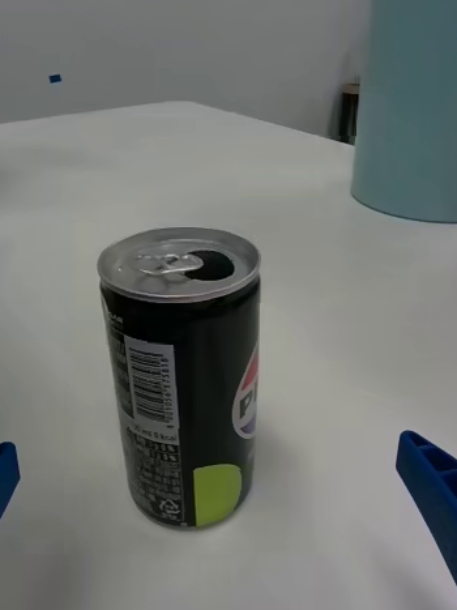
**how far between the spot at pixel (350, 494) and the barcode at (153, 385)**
Roughly 10.4 centimeters.

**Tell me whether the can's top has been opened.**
Yes, the can's top has been opened.

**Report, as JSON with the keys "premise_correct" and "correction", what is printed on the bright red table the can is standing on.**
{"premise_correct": false, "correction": "The table is white, not bright red, and nothing appears to be printed on it."}

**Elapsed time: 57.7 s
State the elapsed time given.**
57.7 s

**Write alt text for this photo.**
A black Pepsi can stands on a white table between the blue tips of a gripper, with a pale blue-green cylindrical object behind it.

